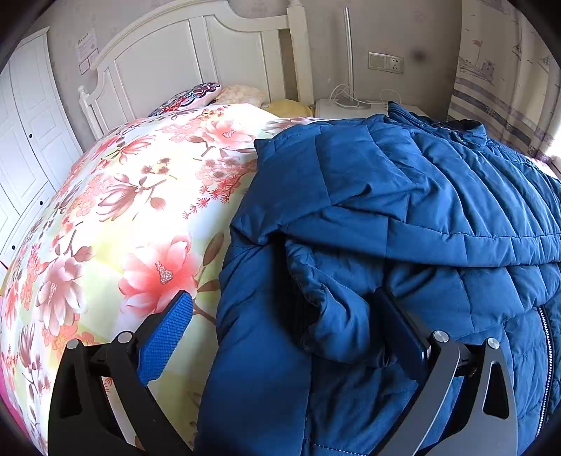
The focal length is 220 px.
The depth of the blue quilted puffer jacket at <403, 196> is 106 mm.
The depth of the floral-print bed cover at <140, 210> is 172 mm.
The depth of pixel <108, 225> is 153 mm.
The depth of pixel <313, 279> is 96 mm.
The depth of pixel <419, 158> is 127 mm.
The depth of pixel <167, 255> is 166 mm.
